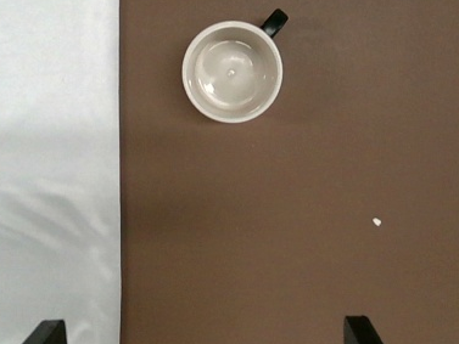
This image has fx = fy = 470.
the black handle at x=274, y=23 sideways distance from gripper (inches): right: 2
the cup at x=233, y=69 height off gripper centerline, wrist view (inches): up: 4
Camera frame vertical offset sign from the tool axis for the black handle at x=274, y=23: up
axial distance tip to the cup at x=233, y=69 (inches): 15
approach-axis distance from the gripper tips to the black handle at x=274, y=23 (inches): 12
